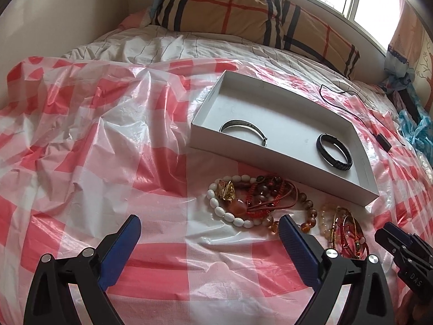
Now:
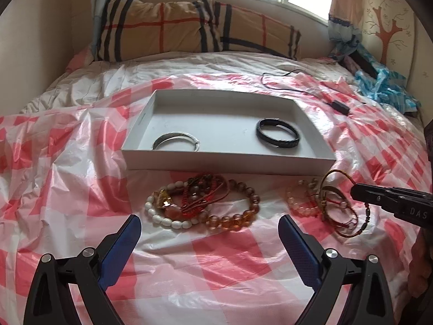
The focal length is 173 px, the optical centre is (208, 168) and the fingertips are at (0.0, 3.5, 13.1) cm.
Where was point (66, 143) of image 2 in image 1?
[119, 99]
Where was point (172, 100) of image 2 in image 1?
[239, 85]
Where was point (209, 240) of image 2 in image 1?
[268, 244]
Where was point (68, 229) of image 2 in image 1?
[105, 199]
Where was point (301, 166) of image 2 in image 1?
[350, 192]
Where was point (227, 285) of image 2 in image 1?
[278, 294]
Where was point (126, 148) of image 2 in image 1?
[197, 123]
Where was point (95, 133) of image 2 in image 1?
[155, 96]
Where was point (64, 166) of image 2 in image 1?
[113, 124]
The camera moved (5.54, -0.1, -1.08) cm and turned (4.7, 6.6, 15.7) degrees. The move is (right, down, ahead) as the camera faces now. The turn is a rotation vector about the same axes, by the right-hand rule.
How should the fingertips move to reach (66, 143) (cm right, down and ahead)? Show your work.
In image 1: (119, 99)
Lens distortion: too large to triangulate
Depth ≈ 18.9 cm
Right of the camera ≈ -20.9 cm
Down from the camera ≈ -3.6 cm
Offset = (right, down, depth) − fingertips = (-20.9, -3.6, 18.9) − (0.0, 3.5, 13.1) = (-20.9, -7.1, 5.8) cm
Would the fingertips close on that exact spot? no
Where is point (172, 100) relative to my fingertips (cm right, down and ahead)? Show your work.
In image 1: (239, 85)
Lens distortion: too large to triangulate
Depth ≈ 32.1 cm
Right of the camera ≈ -7.2 cm
Down from the camera ≈ -13.5 cm
Offset = (right, down, depth) − fingertips = (-7.2, -13.5, 32.1) − (0.0, 3.5, 13.1) = (-7.2, -17.0, 19.0) cm
Would the fingertips close on that exact spot? no
